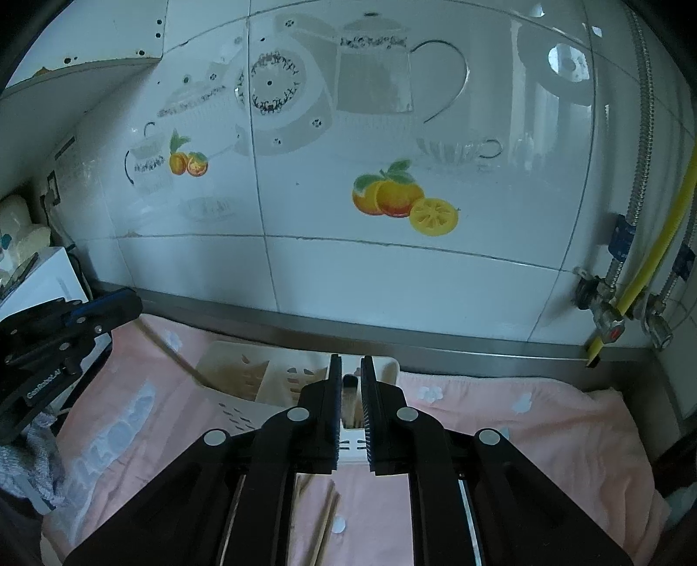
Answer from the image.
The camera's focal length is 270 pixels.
more remote of pixel [142, 409] and pixel [421, 144]: pixel [142, 409]
pixel [252, 386] to pixel [379, 193] straight line: 243 mm
pixel [379, 193] distance from lens: 229 mm
pixel [233, 361] distance to camera: 269 mm
pixel [141, 291] camera depth: 395 mm
